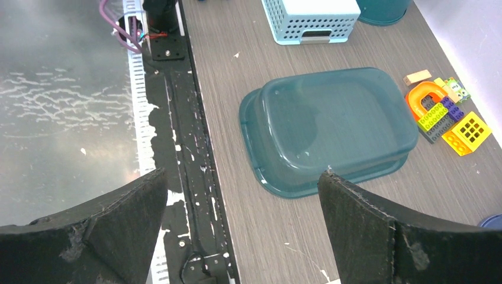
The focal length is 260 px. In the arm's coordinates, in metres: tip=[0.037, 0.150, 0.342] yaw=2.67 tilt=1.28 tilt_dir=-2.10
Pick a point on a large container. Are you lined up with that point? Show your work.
Large container: pixel (325, 119)
Where the gripper would land if it went straight down: (212, 228)
Offset right in the picture: about 0.194 m
Offset up in the picture: about 0.186 m
Picture right, in the arm's axes = (cos(yaw), sin(yaw)) = (cos(2.67), sin(2.67)) = (-0.891, 0.454)
Picture up, in the arm's axes = (-sin(yaw), cos(yaw)) = (-0.454, -0.891)
Move = offset right * picture right + offset up * picture up = 0.194 * (-0.891, 0.454) + 0.186 * (-0.454, -0.891) = (-0.257, -0.078) m
Target = tip + move = (0.037, 0.150) + (-0.257, -0.078) = (-0.220, 0.072) m
Length of the move = sqrt((-0.257)^2 + (-0.078)^2) = 0.269 m
Lined up (within 0.02 m)? 0.269 >= 0.02, so no
